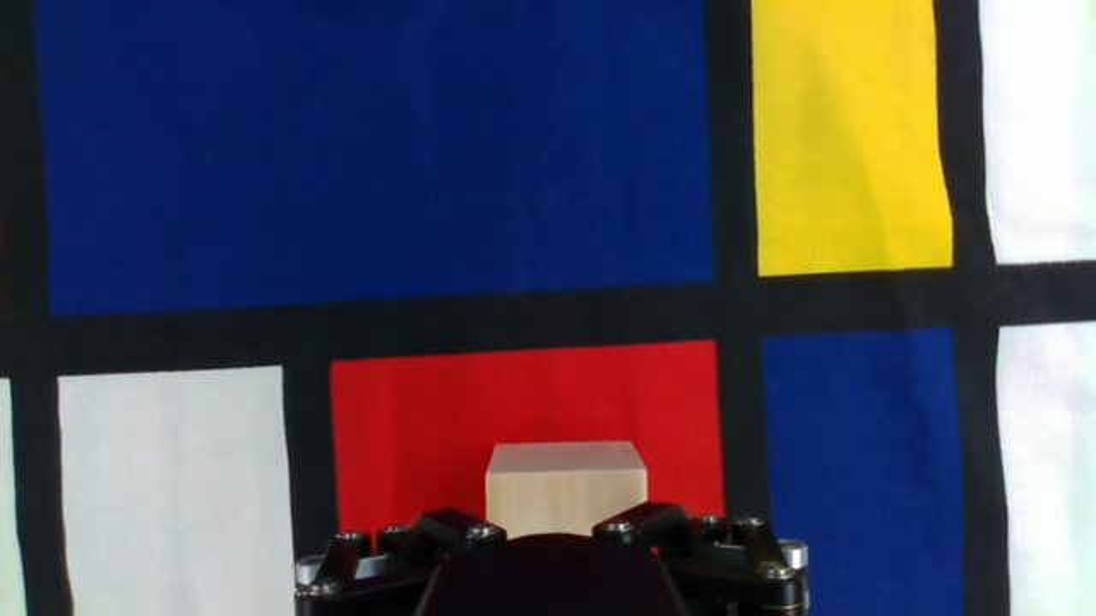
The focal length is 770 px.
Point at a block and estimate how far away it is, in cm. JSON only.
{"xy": [560, 485], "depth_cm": 29.0}
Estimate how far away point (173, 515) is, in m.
0.343
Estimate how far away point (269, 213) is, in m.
0.343
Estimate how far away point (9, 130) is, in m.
0.339
